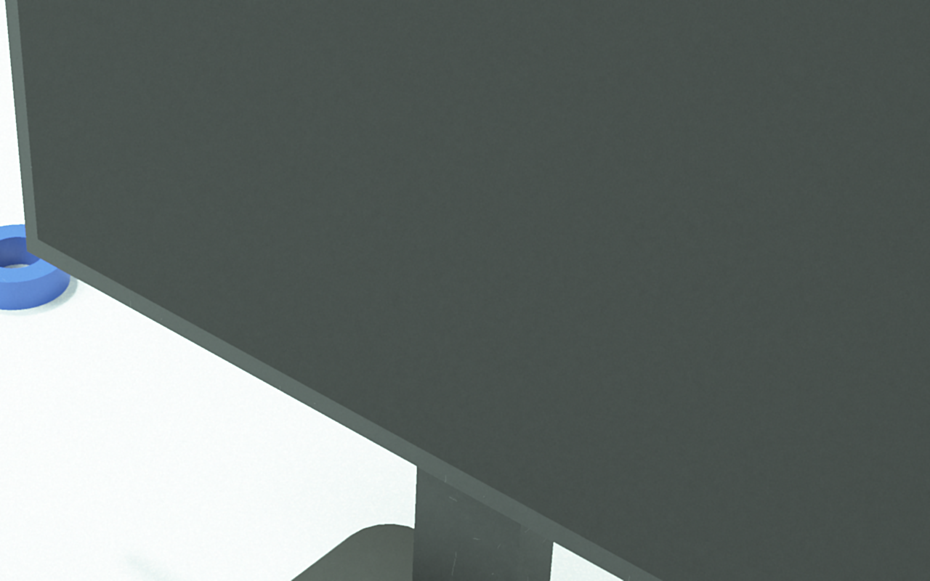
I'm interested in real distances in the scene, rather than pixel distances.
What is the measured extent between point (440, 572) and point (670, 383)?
0.194 meters

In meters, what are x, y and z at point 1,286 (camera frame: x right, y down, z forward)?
(-0.256, -0.002, 1.188)

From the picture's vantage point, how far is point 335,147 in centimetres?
82.7

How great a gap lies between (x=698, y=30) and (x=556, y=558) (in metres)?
0.418

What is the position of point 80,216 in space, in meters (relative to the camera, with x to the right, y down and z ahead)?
(-0.171, -0.033, 0.957)

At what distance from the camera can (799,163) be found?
68.7cm

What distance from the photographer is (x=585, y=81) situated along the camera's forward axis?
730 mm

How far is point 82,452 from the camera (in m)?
1.099

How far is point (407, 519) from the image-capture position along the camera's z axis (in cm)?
106.7

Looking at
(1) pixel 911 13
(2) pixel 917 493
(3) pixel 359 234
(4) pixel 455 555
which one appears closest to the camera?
(1) pixel 911 13

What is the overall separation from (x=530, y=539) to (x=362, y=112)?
196 millimetres

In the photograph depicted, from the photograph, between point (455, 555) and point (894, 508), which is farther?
point (455, 555)

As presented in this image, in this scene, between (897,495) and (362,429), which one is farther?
(362,429)

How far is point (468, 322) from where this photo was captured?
2.697ft

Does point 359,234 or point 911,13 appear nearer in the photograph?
point 911,13

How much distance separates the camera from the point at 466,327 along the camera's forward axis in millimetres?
824

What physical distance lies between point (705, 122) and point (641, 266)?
0.222 feet

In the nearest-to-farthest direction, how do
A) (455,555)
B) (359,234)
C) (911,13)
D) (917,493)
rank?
1. (911,13)
2. (917,493)
3. (359,234)
4. (455,555)

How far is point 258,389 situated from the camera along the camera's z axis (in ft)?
3.767

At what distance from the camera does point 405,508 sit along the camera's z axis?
1.074 meters

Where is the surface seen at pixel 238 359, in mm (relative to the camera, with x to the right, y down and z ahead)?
(-98, 30, 929)

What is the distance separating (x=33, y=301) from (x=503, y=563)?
415 millimetres

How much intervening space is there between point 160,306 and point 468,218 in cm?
20.6
